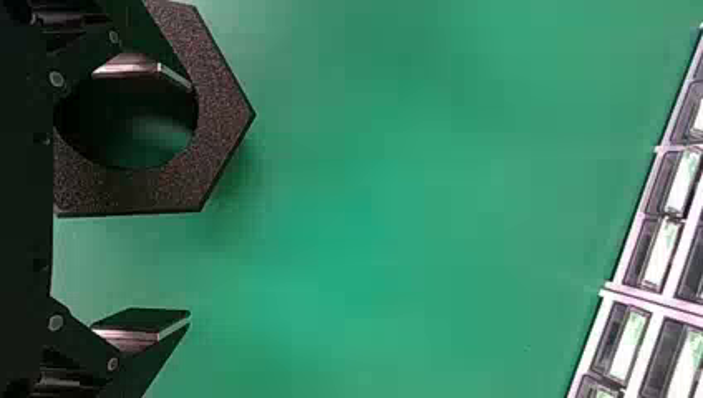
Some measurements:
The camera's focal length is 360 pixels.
measured depth of the spot at pixel (673, 223): 33.9 cm.
camera-nearest of the spot at pixel (269, 151) and the spot at pixel (644, 123): The spot at pixel (269, 151).
the spot at pixel (339, 340) camera distance: 30.4 cm.
the spot at pixel (373, 264) distance to camera: 31.0 cm.
distance from camera to the spot at pixel (279, 191): 29.0 cm.
the spot at pixel (436, 352) range from camera: 32.4 cm.
